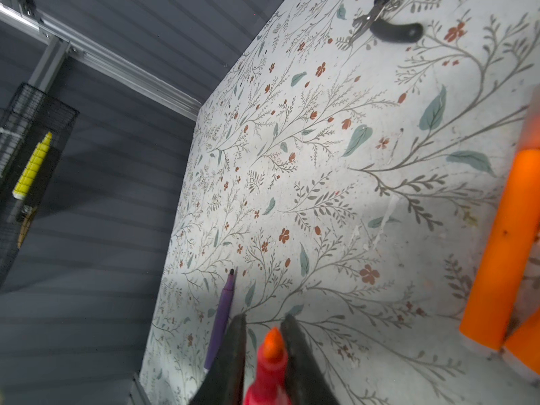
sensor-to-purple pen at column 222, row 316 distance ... 30.2 cm
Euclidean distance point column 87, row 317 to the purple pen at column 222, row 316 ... 42.8 cm
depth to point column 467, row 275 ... 13.3 cm
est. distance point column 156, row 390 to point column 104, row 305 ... 23.9 cm
